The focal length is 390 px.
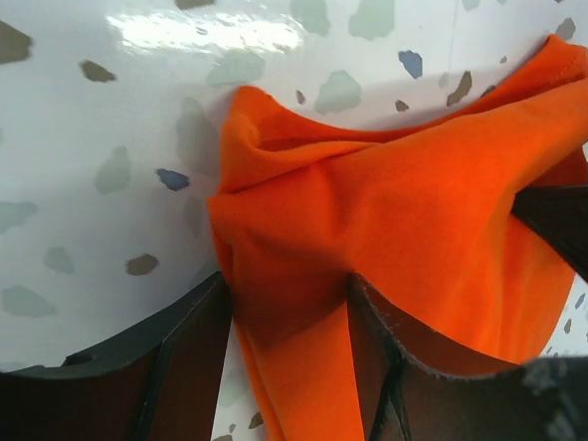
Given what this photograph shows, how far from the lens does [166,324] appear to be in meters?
0.094

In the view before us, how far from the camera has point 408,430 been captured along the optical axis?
0.207 feet

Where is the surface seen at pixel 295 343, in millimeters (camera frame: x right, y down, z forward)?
(1, 48, 152)

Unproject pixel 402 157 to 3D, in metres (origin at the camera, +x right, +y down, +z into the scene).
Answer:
(0.040, -0.023, 0.140)

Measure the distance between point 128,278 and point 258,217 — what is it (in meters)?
0.050

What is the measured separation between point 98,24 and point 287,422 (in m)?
0.158

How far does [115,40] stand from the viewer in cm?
11.0

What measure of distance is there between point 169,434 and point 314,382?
9.0cm

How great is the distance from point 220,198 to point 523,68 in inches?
6.64

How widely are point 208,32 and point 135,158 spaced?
4.5cm

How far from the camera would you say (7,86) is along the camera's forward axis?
102 mm

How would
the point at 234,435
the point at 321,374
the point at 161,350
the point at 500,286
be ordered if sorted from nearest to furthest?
the point at 161,350 < the point at 321,374 < the point at 234,435 < the point at 500,286

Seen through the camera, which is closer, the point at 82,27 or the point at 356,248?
the point at 82,27

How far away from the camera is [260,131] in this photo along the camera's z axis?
0.136 metres

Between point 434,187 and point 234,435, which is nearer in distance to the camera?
point 434,187

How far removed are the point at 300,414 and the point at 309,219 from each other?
0.291ft

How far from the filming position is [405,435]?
0.212 ft

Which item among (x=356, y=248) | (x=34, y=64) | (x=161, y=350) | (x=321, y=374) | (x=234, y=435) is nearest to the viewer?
(x=161, y=350)

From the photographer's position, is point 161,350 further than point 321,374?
No

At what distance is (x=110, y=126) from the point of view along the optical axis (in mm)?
117

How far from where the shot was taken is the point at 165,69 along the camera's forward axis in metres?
0.118

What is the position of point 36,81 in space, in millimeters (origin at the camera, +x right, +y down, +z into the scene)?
(-69, -37, 105)

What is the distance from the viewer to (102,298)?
133 millimetres
